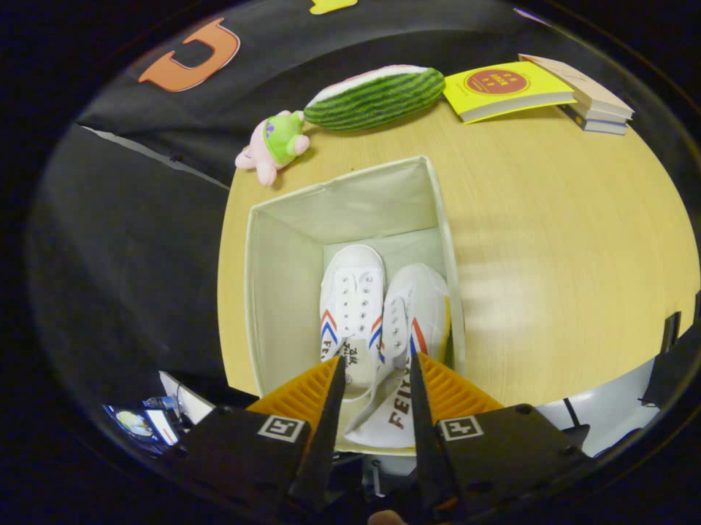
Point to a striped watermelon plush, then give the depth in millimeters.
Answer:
(374, 98), 315 millimeters

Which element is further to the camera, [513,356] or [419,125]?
[419,125]

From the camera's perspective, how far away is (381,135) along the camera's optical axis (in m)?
0.372

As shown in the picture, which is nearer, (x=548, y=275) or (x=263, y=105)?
(x=548, y=275)

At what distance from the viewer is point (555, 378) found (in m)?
0.165

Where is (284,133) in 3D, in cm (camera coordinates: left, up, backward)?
(13.5, 28.2, -37.1)

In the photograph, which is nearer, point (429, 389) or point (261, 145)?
point (429, 389)

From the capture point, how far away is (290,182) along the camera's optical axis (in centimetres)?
42.1

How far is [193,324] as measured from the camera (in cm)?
71.0

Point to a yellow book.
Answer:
(506,89)

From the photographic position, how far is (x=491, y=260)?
243 mm

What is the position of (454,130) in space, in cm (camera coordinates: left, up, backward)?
(-17.0, 26.5, -31.3)

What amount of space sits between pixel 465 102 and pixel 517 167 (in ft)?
0.606

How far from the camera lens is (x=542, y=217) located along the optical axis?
0.739 ft

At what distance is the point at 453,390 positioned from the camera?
88mm

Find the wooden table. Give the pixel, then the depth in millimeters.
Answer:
(561, 255), 204 millimeters

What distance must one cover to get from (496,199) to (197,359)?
1049 mm

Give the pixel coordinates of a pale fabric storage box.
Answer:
(283,292)

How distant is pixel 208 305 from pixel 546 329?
38.87 inches

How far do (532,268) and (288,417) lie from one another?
29.2cm

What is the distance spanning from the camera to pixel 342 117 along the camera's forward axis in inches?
14.10
